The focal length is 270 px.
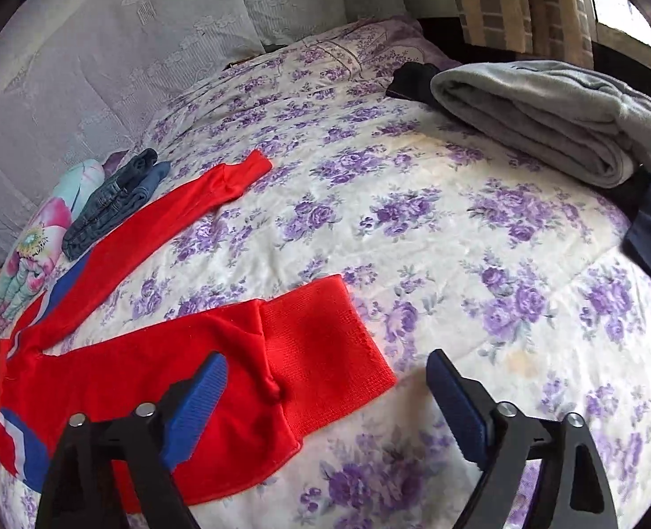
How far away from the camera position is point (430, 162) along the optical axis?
0.747 feet

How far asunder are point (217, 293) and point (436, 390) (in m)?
0.16

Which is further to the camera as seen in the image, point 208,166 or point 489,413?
point 208,166

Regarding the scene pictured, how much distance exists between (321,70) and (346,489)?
0.68m

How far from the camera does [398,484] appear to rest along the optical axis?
8.2cm

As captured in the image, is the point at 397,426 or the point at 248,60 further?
the point at 248,60

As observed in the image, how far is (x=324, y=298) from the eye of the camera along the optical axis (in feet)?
0.46

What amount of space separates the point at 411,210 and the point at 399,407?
0.14 m

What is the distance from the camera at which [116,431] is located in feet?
0.16

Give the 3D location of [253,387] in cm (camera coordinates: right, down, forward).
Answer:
(-3.5, 6.0, 12.1)

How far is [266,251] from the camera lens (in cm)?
20.4

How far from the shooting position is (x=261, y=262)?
0.20 m

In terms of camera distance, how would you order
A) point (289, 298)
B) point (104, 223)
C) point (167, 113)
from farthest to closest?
point (167, 113) > point (104, 223) > point (289, 298)

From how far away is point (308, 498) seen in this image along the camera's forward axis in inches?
3.44

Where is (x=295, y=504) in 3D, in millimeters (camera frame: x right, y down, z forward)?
(-14, 106, 87)

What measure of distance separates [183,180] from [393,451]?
1.429ft

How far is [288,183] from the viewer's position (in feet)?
0.88

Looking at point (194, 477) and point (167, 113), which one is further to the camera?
point (167, 113)

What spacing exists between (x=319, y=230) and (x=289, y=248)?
26 mm

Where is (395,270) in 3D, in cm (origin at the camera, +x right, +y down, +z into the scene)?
(4.1, 0.4, 15.9)

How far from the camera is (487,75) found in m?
0.19

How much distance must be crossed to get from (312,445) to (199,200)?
26.9 centimetres

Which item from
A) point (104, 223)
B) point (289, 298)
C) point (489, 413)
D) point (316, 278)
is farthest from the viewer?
point (104, 223)
